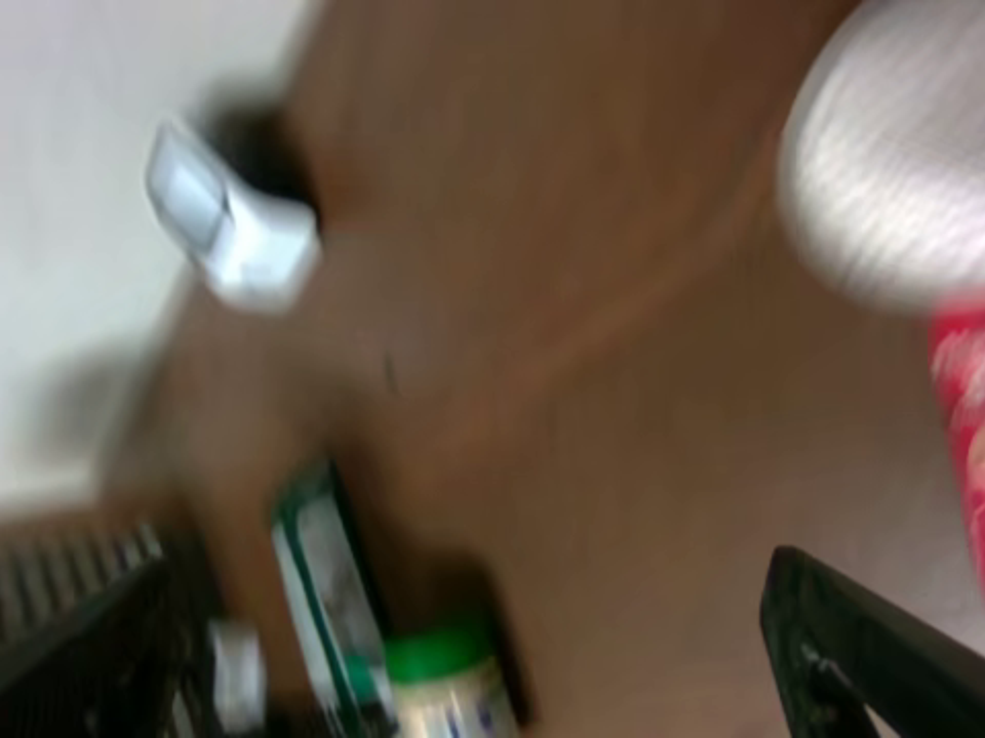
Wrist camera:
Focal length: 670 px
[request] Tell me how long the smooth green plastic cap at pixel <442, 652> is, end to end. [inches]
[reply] 2.6 inches.
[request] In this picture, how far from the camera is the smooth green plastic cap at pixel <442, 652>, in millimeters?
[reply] The camera is 394 millimeters from the smooth green plastic cap at pixel <442, 652>.
